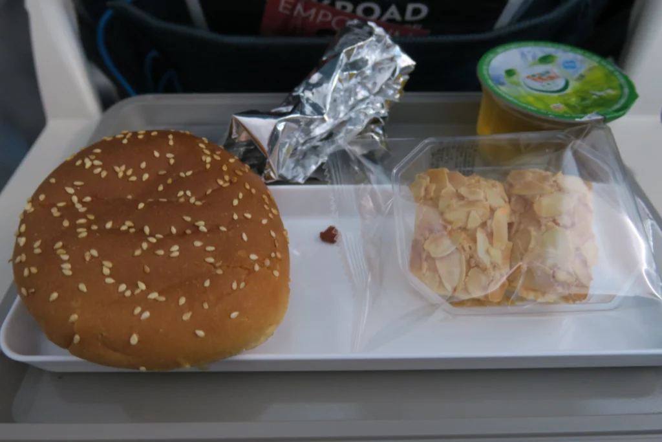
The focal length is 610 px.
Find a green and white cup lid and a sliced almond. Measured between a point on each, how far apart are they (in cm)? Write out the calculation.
Green and white cup lid: at (556, 81), depth ≈ 28.9 cm
Sliced almond: at (450, 270), depth ≈ 24.6 cm
Difference in the image plane ≈ 10.4 cm
Depth difference = 28.9 - 24.6 = 4.3 cm
Distance = √(difference in the image plane² + depth difference²) = √(10.4² + 4.3²) = 11.3 cm
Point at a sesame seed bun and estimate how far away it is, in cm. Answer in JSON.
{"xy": [152, 254], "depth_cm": 22.8}
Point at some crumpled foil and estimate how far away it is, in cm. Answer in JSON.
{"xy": [325, 107], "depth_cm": 29.6}
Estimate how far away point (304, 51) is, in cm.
31.8
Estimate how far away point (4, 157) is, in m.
0.361
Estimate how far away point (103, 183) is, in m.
0.250
